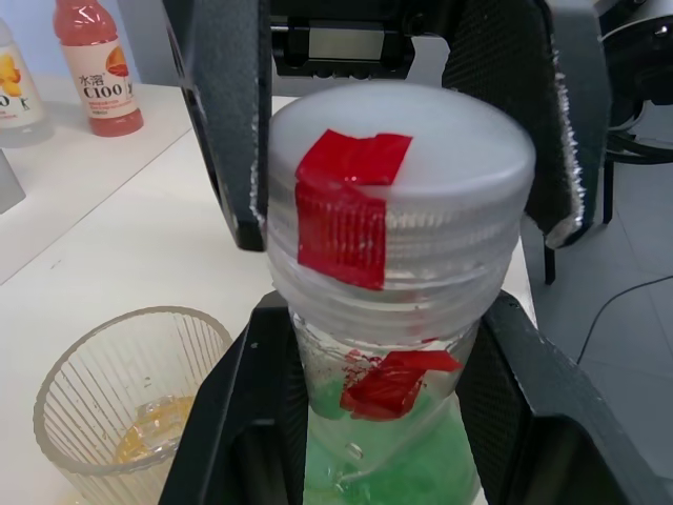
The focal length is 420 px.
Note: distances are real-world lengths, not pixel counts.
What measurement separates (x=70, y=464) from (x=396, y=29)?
158 millimetres

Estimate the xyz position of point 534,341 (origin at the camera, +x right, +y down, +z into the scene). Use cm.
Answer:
(3.1, 1.4, 6.4)

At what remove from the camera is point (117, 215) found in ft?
1.27

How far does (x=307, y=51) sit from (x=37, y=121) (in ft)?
1.70

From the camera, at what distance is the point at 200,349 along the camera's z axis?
0.18 m

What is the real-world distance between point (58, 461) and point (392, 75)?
15.7 centimetres

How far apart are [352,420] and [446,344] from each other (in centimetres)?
2.2

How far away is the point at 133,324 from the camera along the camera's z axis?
6.90 inches

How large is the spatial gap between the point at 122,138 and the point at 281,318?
1.732ft

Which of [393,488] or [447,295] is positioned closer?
[447,295]

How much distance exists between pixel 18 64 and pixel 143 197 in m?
0.23

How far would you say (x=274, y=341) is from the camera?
2.57 inches

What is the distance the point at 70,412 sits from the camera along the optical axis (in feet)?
0.50

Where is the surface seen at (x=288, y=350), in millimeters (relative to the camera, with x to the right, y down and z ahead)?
(-7, 16, 64)

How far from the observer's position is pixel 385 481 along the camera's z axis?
86 mm

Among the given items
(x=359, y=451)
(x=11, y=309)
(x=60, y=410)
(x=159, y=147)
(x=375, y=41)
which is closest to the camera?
(x=359, y=451)

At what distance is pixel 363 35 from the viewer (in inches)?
4.03

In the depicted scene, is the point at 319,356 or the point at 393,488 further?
the point at 393,488

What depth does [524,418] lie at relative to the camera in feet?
0.18

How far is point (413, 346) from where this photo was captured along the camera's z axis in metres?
0.06

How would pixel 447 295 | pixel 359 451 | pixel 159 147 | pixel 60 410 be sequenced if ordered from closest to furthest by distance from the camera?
pixel 447 295 < pixel 359 451 < pixel 60 410 < pixel 159 147

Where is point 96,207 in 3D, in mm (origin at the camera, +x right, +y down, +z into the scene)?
(-234, -43, 399)
